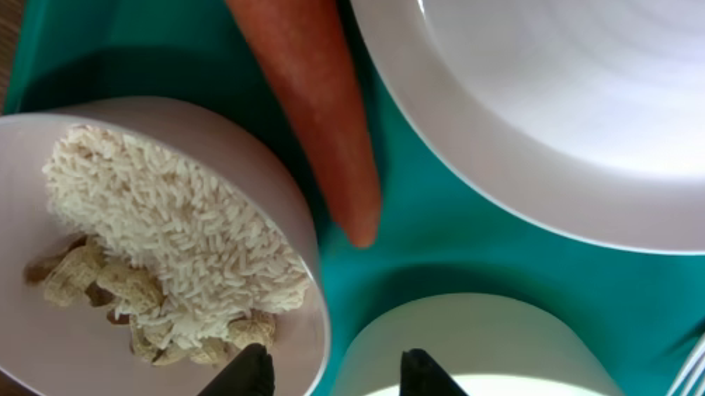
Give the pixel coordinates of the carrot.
<306, 79>
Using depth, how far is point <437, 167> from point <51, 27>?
117 mm.
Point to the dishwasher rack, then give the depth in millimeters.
Not visible.
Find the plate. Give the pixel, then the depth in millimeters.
<590, 93>, 128 mm
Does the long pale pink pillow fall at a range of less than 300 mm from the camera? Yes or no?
Not visible.
